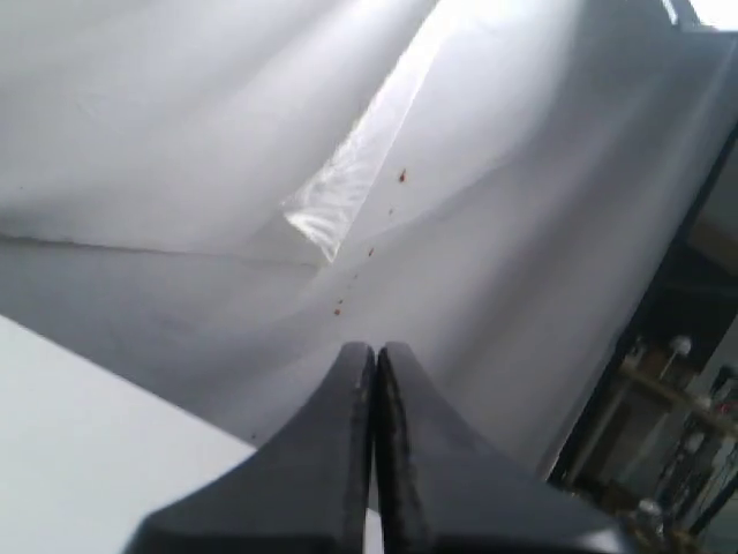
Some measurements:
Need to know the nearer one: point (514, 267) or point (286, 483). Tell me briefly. It's point (286, 483).
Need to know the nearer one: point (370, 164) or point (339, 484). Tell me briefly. It's point (339, 484).
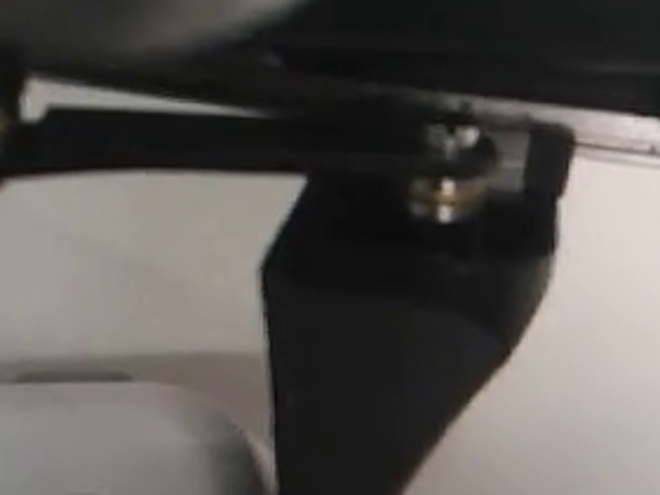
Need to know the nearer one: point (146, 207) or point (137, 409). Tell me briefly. It's point (137, 409).
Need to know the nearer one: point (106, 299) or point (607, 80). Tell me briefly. It's point (607, 80).
